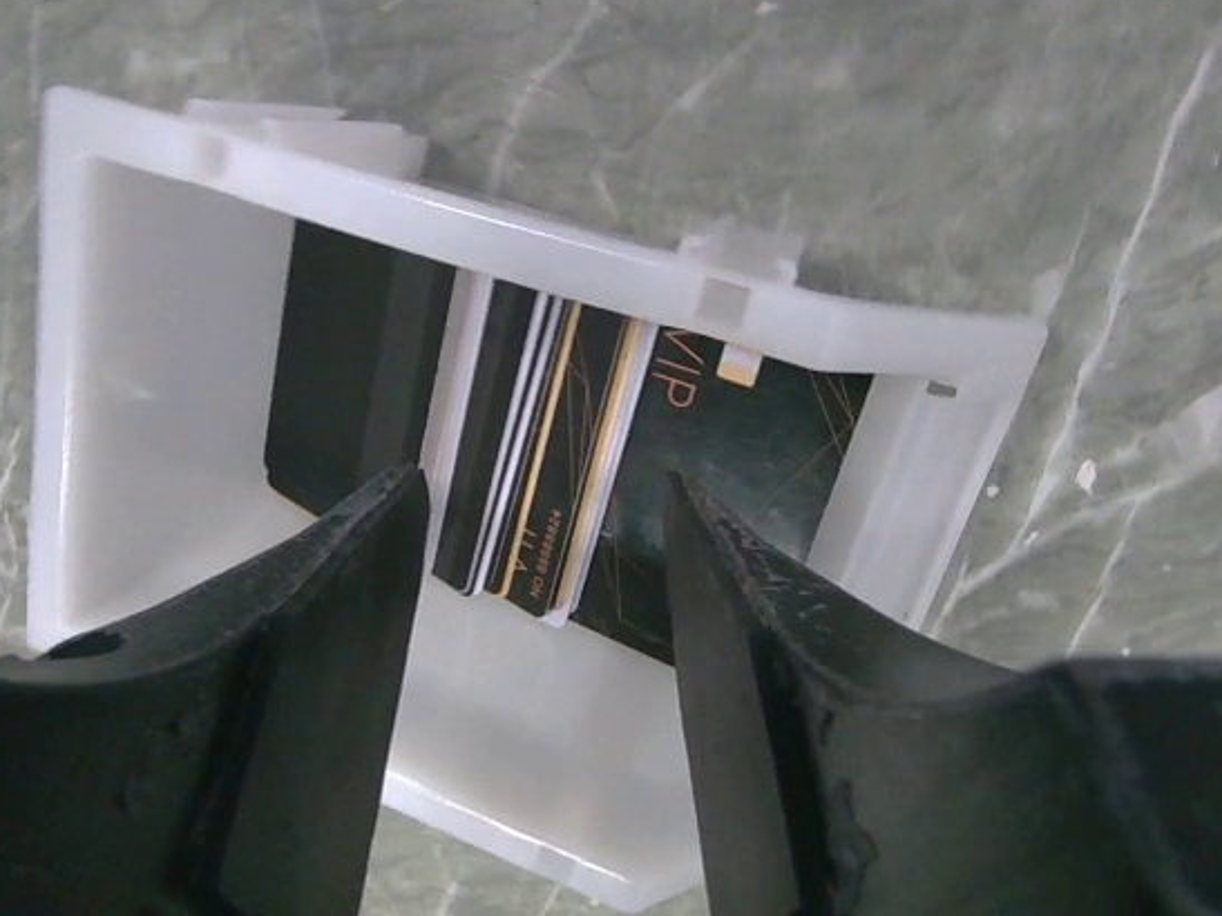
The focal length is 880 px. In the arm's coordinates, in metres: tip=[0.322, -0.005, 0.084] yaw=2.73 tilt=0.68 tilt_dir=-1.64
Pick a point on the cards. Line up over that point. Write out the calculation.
Cards: at (557, 459)
Going straight down, the gripper lands at: (654, 412)
Gap right in the picture ~ -0.023 m
Gap up in the picture ~ -0.012 m
Picture right, in the arm's axes = (cos(yaw), sin(yaw)) = (cos(2.73), sin(2.73)) = (-0.916, 0.400)
Picture up, in the arm's axes = (-sin(yaw), cos(yaw)) = (-0.400, -0.916)
Move = gap right * picture right + gap up * picture up = -0.023 * (-0.916, 0.400) + (-0.012) * (-0.400, -0.916) = (0.026, 0.002) m
Goal = tip + move = (0.322, -0.005) + (0.026, 0.002) = (0.348, -0.003) m
Length of the move = sqrt(0.026**2 + 0.002**2) = 0.026 m
Lined up before the move (within 0.02 m)? 0.026 >= 0.02, so no
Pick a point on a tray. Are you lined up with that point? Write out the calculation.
Tray: at (135, 358)
Going straight down, the gripper lands at: (654, 412)
Gap right in the picture ~ -0.099 m
Gap up in the picture ~ 0.018 m
Picture right, in the arm's axes = (cos(yaw), sin(yaw)) = (cos(2.73), sin(2.73)) = (-0.916, 0.400)
Picture up, in the arm's axes = (-sin(yaw), cos(yaw)) = (-0.400, -0.916)
Move = gap right * picture right + gap up * picture up = -0.099 * (-0.916, 0.400) + 0.018 * (-0.400, -0.916) = (0.083, -0.056) m
Goal = tip + move = (0.322, -0.005) + (0.083, -0.056) = (0.405, -0.061) m
Length of the move = sqrt(0.083**2 + (-0.056)**2) = 0.100 m
Lined up (within 0.02 m)? 0.100 >= 0.02, so no
